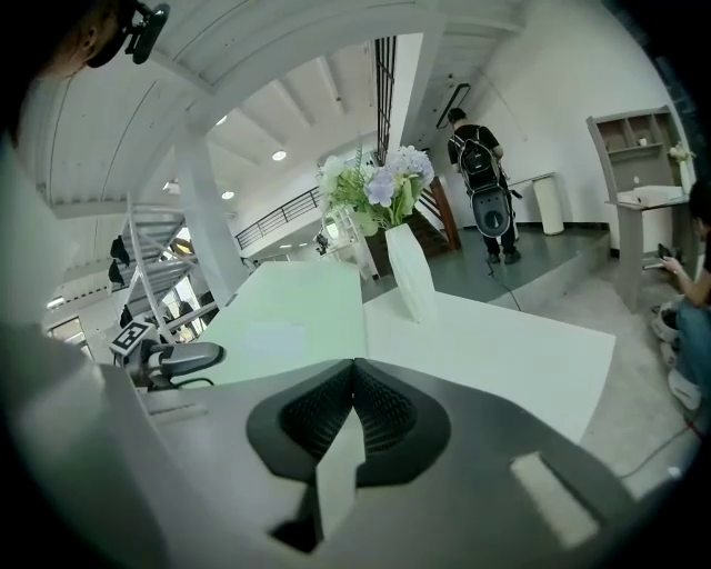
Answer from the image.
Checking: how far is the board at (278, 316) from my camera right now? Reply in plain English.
Approximately 0.24 m.
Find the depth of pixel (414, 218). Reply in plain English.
Estimated at 3.42 m.
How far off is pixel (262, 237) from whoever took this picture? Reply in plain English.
Its depth is about 6.55 m.
